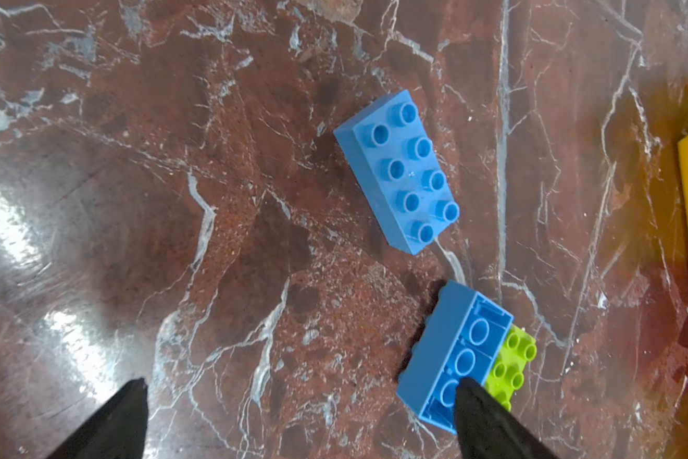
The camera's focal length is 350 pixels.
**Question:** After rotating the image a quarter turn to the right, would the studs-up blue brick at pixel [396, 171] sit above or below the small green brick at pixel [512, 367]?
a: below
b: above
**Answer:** b: above

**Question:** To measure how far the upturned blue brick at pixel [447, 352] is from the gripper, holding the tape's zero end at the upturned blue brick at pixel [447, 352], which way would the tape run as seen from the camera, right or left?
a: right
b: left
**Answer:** b: left

